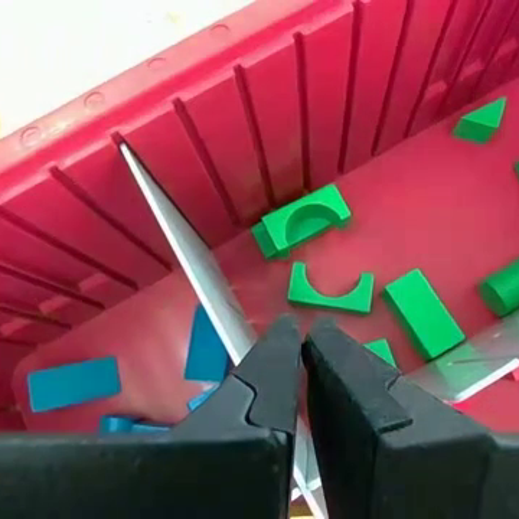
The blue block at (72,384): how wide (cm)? Around 3 centimetres
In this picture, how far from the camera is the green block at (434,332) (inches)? Around 13 inches
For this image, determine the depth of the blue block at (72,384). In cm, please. Around 36 centimetres
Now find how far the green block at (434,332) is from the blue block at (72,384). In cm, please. Around 28 centimetres
